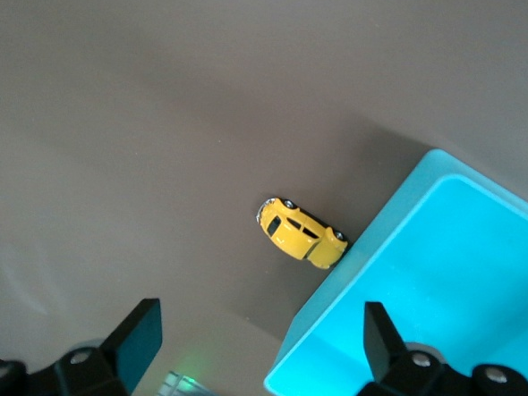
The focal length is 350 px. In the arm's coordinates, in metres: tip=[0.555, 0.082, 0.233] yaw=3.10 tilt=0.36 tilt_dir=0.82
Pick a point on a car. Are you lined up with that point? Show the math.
Car: at (295, 231)
Spot straight below the gripper: (327, 156)
Gap right in the picture: about -0.028 m
Gap up in the picture: about -0.077 m
Picture right, in the arm's axes = (cos(yaw), sin(yaw)) = (cos(3.10), sin(3.10)) = (-0.999, 0.042)
Picture up, in the arm's axes = (-sin(yaw), cos(yaw)) = (-0.042, -0.999)
Move = gap right * picture right + gap up * picture up = -0.028 * (-0.999, 0.042) + (-0.077) * (-0.042, -0.999) = (0.031, 0.076) m
Goal = tip + move = (0.555, 0.082) + (0.031, 0.076) = (0.586, 0.158) m
Length of the move = sqrt(0.031^2 + 0.076^2) = 0.082 m
Lined up (within 0.02 m)? 0.082 >= 0.02, so no
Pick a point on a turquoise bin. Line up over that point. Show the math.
Turquoise bin: at (468, 266)
Spot straight below the gripper: (327, 156)
Gap right in the picture: about 0.164 m
Gap up in the picture: about -0.120 m
Picture right, in the arm's axes = (cos(yaw), sin(yaw)) = (cos(3.10), sin(3.10)) = (-0.999, 0.042)
Picture up, in the arm's axes = (-sin(yaw), cos(yaw)) = (-0.042, -0.999)
Move = gap right * picture right + gap up * picture up = 0.164 * (-0.999, 0.042) + (-0.120) * (-0.042, -0.999) = (-0.159, 0.127) m
Goal = tip + move = (0.555, 0.082) + (-0.159, 0.127) = (0.396, 0.209) m
Length of the move = sqrt((-0.159)^2 + 0.127^2) = 0.203 m
Lined up to begin with (within 0.02 m)? 0.203 >= 0.02, so no
